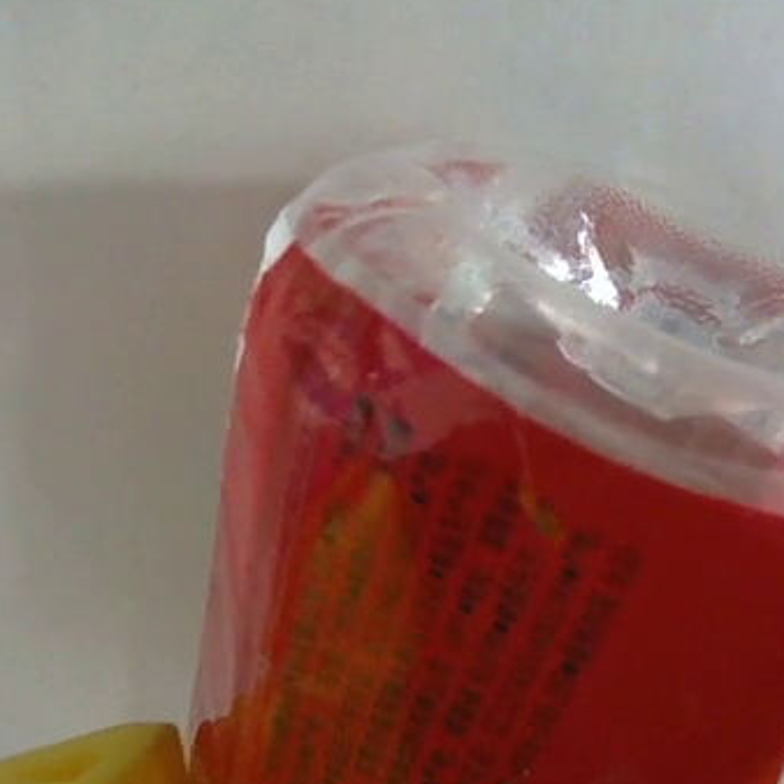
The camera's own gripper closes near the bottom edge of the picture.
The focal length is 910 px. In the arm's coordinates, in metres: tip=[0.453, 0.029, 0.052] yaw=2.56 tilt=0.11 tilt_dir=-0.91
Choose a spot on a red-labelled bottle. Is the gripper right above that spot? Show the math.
Red-labelled bottle: at (527, 634)
Where the gripper would land: (488, 773)
Offset right in the picture ≈ 0.004 m
Offset up in the picture ≈ 0.035 m
Picture right, in the arm's axes = (cos(yaw), sin(yaw)) = (cos(2.56), sin(2.56)) = (-0.836, 0.549)
Picture up, in the arm's axes = (-sin(yaw), cos(yaw)) = (-0.549, -0.836)
Move = offset right * picture right + offset up * picture up = 0.004 * (-0.836, 0.549) + 0.035 * (-0.549, -0.836) = (-0.023, -0.027) m
Target = tip + move = (0.453, 0.029) + (-0.023, -0.027) = (0.430, 0.002) m
Distance to move = sqrt((-0.023)^2 + (-0.027)^2) = 0.035 m
Lined up (within 0.02 m)? 0.035 >= 0.02, so no
